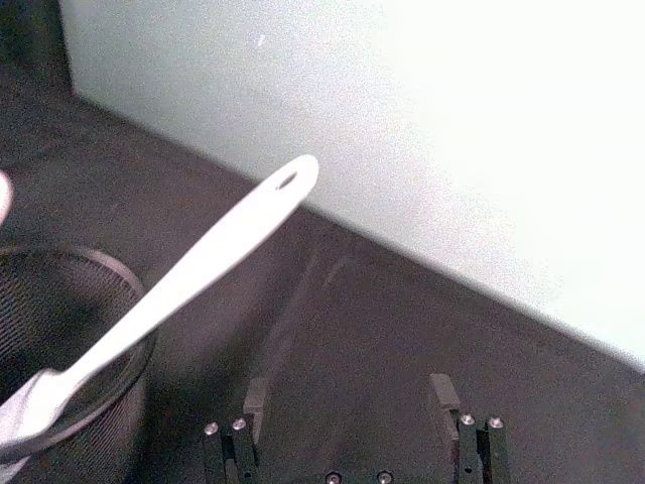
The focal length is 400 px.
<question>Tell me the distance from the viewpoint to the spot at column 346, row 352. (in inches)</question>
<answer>roughly 11.7 in</answer>
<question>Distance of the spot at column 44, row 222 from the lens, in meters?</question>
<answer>roughly 0.309 m</answer>
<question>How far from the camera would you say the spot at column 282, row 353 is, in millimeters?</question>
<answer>roughly 283 mm</answer>
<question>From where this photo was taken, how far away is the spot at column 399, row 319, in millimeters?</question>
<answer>roughly 331 mm</answer>
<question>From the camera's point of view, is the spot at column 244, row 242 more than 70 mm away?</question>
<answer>yes</answer>
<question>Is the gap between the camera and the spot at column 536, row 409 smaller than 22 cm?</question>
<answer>no</answer>
